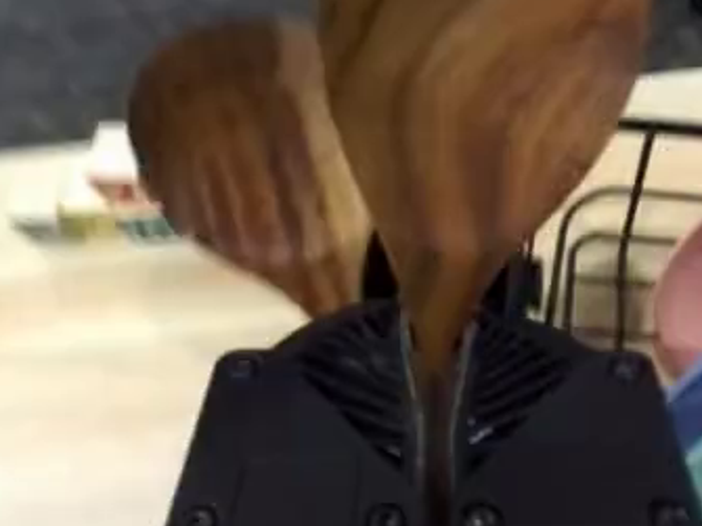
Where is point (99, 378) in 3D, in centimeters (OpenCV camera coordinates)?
(-12.8, 5.9, 40.9)

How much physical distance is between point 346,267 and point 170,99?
0.226 feet

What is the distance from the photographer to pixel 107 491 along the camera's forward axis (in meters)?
0.379

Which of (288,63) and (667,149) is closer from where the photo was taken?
(288,63)

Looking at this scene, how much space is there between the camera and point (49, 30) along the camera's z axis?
59.60 inches

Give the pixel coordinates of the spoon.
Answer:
(478,72)

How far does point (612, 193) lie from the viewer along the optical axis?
41.2 cm

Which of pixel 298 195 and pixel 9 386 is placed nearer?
pixel 298 195

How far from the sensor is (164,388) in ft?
1.313

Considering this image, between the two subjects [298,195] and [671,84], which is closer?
[298,195]

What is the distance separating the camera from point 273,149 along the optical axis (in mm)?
220

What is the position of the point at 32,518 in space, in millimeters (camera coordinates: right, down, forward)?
(-149, 120, 379)

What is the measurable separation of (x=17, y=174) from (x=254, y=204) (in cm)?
31.6

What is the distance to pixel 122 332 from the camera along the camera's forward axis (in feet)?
1.377

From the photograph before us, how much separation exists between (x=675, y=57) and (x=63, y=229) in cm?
136.6

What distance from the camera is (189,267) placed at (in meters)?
0.433

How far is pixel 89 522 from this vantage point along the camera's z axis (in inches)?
14.71

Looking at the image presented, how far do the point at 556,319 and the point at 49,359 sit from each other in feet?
0.869
